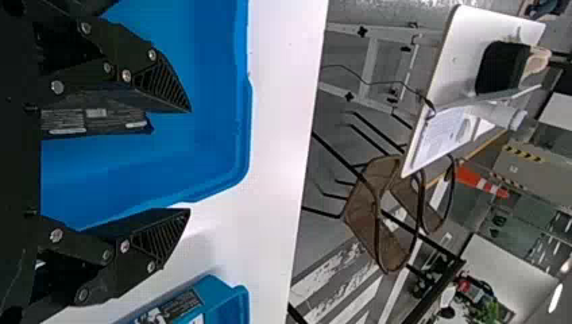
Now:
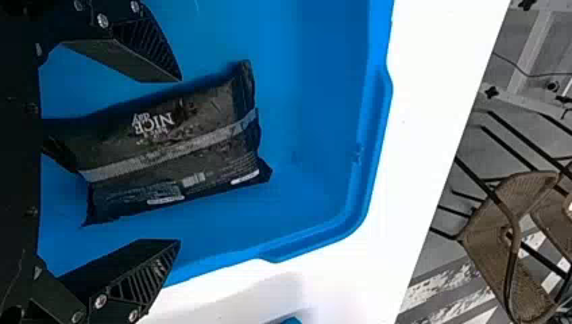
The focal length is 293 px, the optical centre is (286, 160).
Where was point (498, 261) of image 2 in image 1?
[371, 229]
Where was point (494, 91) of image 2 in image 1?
[350, 95]
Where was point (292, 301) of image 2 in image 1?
[207, 260]
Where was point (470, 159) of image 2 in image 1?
[345, 153]
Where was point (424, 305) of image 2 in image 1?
[327, 285]
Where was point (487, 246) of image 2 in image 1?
[363, 219]
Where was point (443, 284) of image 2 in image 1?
[339, 263]
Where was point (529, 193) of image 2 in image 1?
[386, 174]
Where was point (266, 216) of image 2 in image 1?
[182, 176]
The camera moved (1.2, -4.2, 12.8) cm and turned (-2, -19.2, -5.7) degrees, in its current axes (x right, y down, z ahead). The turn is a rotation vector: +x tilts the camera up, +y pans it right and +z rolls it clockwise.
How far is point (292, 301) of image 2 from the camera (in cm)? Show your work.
Same point in image 1: (207, 260)
Lens distortion: small
Corrected for the turn = (207, 260) rotated by (2, 19.2, 5.7) degrees = (299, 242)
Disparity in y = 242 - 301 = -59 px
Pixels from centre = 242 - 160 = 82 px
Depth = (focal length * move down - pixels from centre * move ahead) / disparity = (293 * (-4.2) - 82 * 12.8) / (-59) = (-1230.6 - 1049.6) / (-59) = -2280.2 / (-59) = 38.6 cm
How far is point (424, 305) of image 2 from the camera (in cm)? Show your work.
Same point in image 1: (327, 285)
Lens distortion: small
Corrected for the turn = (327, 285) rotated by (2, 19.2, 5.7) degrees = (421, 294)
Disparity in y = 294 - 305 = -11 px
Pixels from centre = 294 - 160 = 134 px
Depth = (focal length * move down - pixels from centre * move ahead) / disparity = (293 * (-4.2) - 134 * 12.8) / (-11) = (-1230.6 - 1715.2) / (-11) = -2945.8 / (-11) = 267.8 cm
